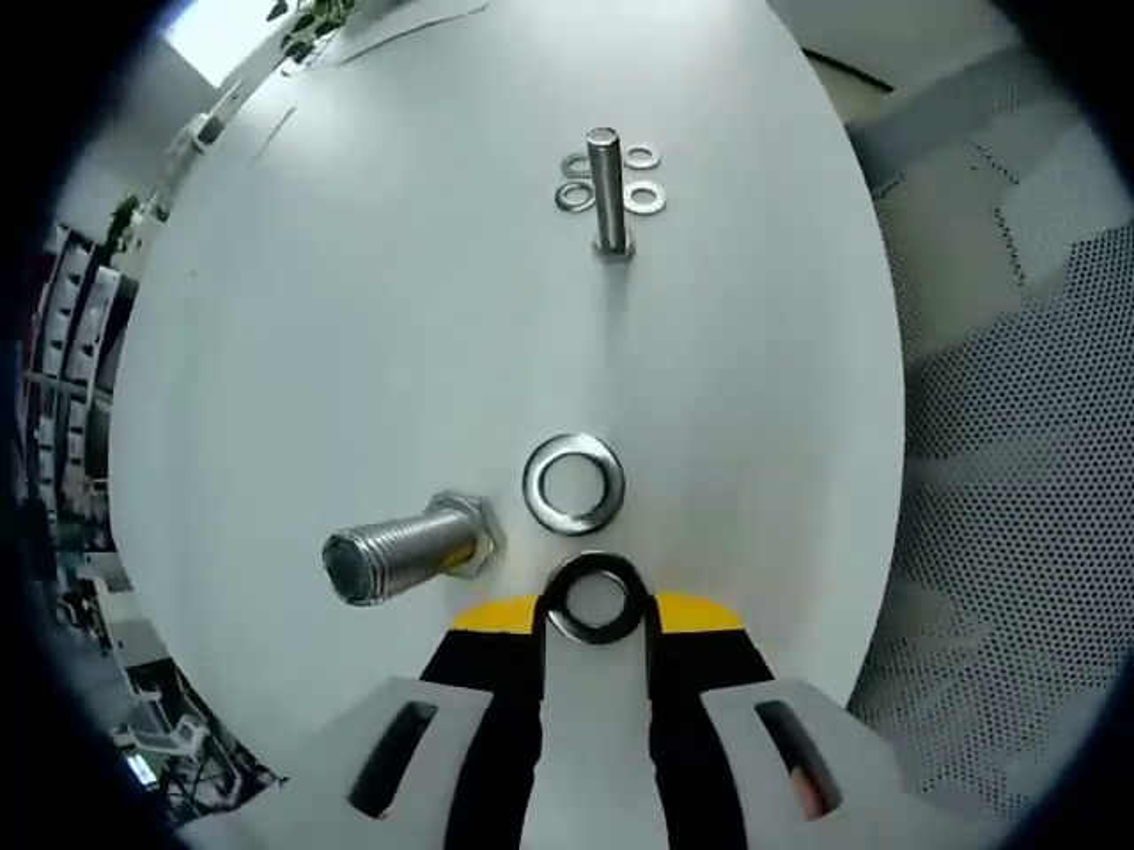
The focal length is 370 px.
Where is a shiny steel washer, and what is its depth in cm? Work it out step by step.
Position in the image: (560, 447)
Endpoints: (523, 485), (624, 485)
Span in pixels = 624 - 523 = 101 px
True span ≈ 3.6 cm
Depth = focal length * true span / span in pixels = 370 * 3.6 / 101 = 13.2 cm
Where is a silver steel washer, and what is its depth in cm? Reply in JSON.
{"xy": [644, 208], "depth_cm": 13.8}
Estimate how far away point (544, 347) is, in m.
0.136
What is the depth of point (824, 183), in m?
0.131
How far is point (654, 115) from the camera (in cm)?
14.5
